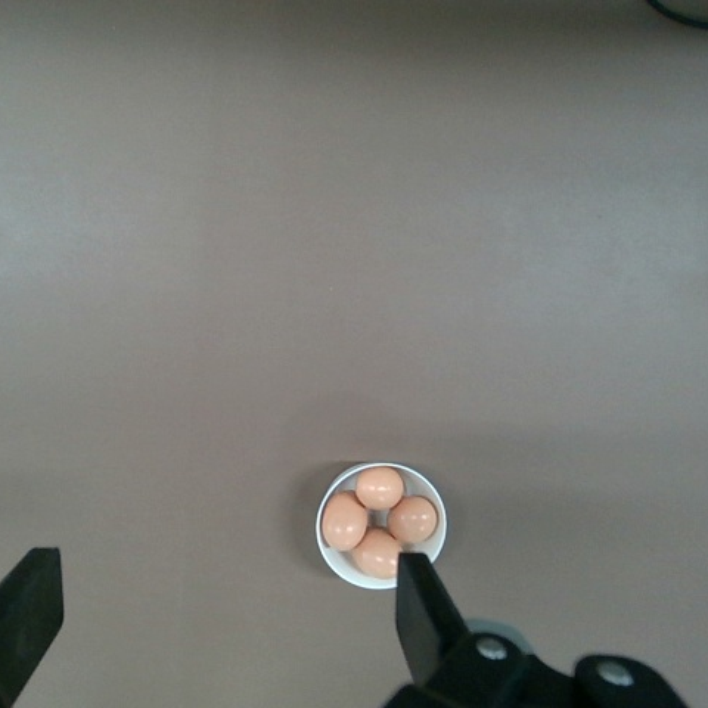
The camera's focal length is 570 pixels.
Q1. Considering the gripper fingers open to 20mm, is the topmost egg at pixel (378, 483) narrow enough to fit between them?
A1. no

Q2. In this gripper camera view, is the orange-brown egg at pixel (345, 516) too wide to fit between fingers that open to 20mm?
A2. yes

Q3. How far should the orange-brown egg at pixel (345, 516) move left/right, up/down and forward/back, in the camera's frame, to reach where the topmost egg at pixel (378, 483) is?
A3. 29mm right, 31mm up, 2mm back

